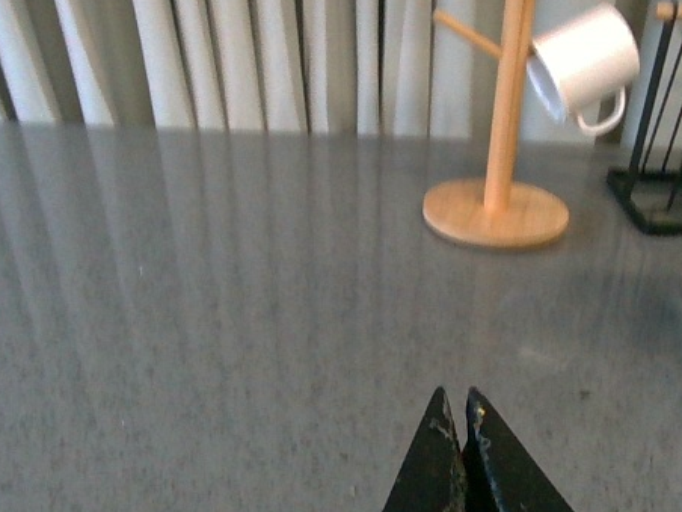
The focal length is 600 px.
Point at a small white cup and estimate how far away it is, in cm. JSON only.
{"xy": [583, 62], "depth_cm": 43.8}
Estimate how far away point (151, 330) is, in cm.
37.4
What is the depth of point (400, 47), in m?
0.670
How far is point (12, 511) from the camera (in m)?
0.255
